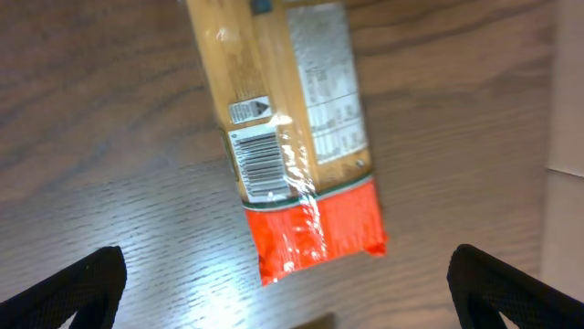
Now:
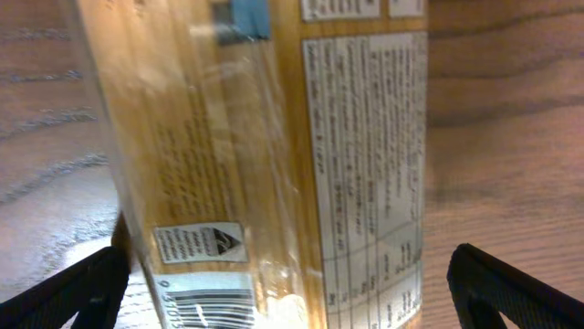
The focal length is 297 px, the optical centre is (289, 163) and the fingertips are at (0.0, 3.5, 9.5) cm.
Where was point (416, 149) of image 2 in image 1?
[345, 56]
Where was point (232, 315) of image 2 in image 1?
[267, 148]
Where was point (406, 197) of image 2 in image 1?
[343, 80]
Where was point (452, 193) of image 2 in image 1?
[381, 95]
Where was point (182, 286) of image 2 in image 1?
[242, 136]
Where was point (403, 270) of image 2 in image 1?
[349, 120]
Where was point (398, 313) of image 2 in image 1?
[351, 144]
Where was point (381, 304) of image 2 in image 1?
[339, 136]
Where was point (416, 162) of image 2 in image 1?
[346, 63]
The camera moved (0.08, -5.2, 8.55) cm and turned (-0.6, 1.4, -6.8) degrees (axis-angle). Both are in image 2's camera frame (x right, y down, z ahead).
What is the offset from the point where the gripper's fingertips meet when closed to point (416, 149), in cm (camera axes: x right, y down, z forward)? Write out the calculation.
Match in image 1: (345, 56)
Lens distortion: small
Corrected for the turn = (345, 56) rotated by (0.6, -1.4, 6.8) degrees = (350, 60)
Shift in y = 60 - 149 = -89 px
Pixels from centre = 60 - 163 = -103 px
Depth = (focal length · move down - pixels from centre · move ahead) / shift = (297 · (-5.2) - (-103) · 8.55) / (-89) = (-1544.4 - (-880.65)) / (-89) = -663.75 / (-89) = 7.5 cm
Right of the camera = (x - centre x) · depth / focal length = (416 - 289) · 7.5 / 297 = 3.2 cm
Down from the camera = (y - centre y) · depth / focal length = (149 - 163) · 7.5 / 297 = -0.4 cm
Offset = (right, down, depth) - fingertips = (3.2, -0.4, 7.5) - (0.0, 3.5, 9.5) = (3.2, -3.9, -2.0) cm
Between the fingers? no
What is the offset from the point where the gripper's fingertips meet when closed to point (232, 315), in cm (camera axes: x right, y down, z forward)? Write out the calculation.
Match in image 1: (267, 148)
Lens distortion: small
Corrected for the turn = (267, 148) rotated by (0.6, -1.4, 6.8) degrees = (262, 142)
Shift in y = 142 - 315 = -173 px
Pixels from centre = 142 - 163 = -21 px
Depth = (focal length · move down - pixels from centre · move ahead) / shift = (297 · (-5.2) - (-21) · 8.55) / (-173) = (-1544.4 - (-179.55)) / (-173) = -1364.85 / (-173) = 7.9 cm
Right of the camera = (x - centre x) · depth / focal length = (232 - 289) · 7.9 / 297 = -1.5 cm
Down from the camera = (y - centre y) · depth / focal length = (315 - 163) · 7.9 / 297 = 4.0 cm
Offset = (right, down, depth) - fingertips = (-1.5, 4.0, 7.9) - (0.0, 3.5, 9.5) = (-1.5, 0.5, -1.6) cm
Between the fingers? yes
